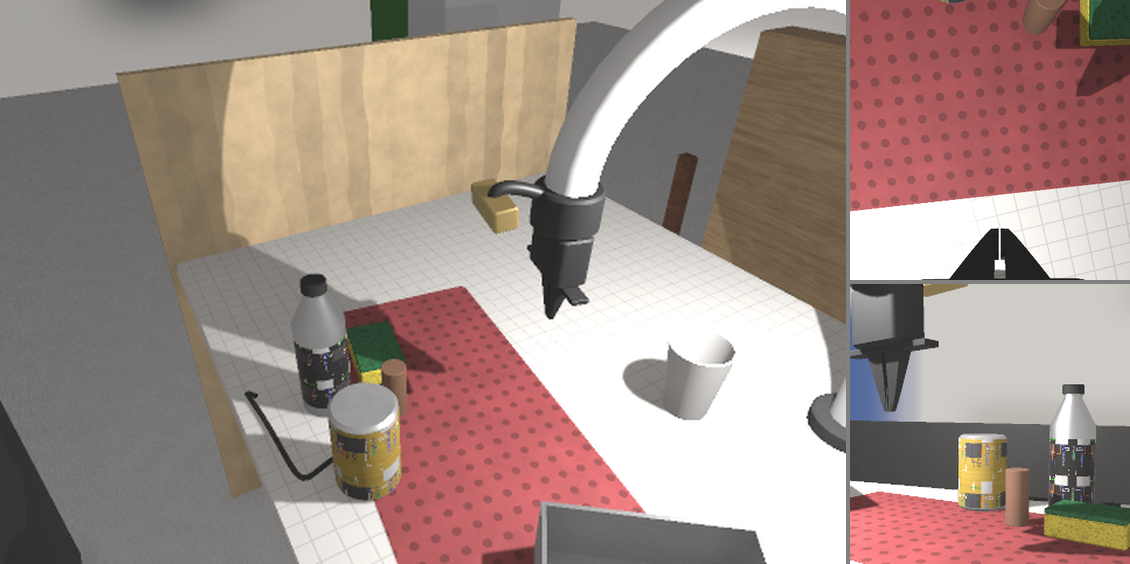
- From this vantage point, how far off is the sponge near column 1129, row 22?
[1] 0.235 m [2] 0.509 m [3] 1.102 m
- [1]
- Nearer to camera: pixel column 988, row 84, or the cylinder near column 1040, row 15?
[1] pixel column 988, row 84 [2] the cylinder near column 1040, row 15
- [2]
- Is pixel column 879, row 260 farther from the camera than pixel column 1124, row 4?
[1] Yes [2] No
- [1]
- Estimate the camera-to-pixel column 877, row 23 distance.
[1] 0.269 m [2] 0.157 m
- [1]
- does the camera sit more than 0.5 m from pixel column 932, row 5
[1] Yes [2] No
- [2]
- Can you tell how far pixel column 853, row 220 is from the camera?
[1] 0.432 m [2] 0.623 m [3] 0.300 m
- [3]
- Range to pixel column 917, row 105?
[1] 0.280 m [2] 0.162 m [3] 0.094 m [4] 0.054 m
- [1]
